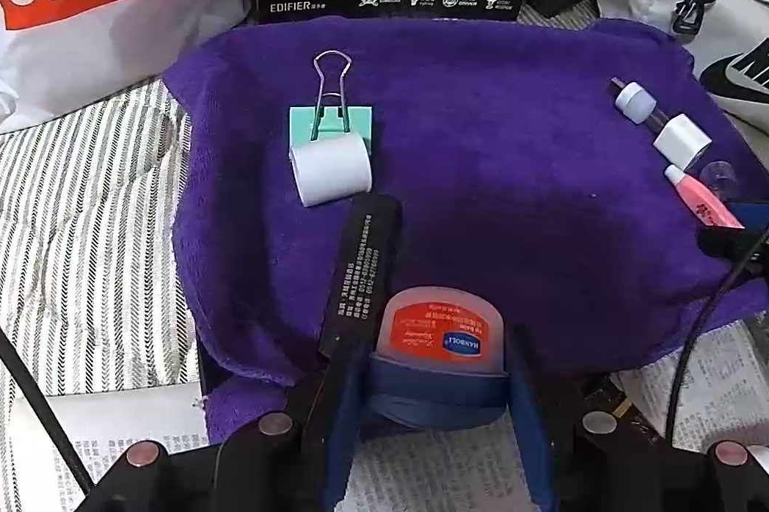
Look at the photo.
which one's actually smaller, the orange label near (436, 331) or the white roll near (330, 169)? Return JSON.

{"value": "orange label"}

in this photo, which way does the green binder clip have to slide to end up at the orange label: right or left? Return JSON.

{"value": "right"}

If the robot picked up the white roll and carried it to the orange label, would that object end up farther from the camera or closer to it than where it started? Return JSON.

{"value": "closer"}

to bring the orange label to the green binder clip, closer to camera or farther from camera? Return JSON.

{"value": "farther"}

Does the orange label need to move down or up in the image so that it reaches the green binder clip? Return JSON.

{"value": "up"}

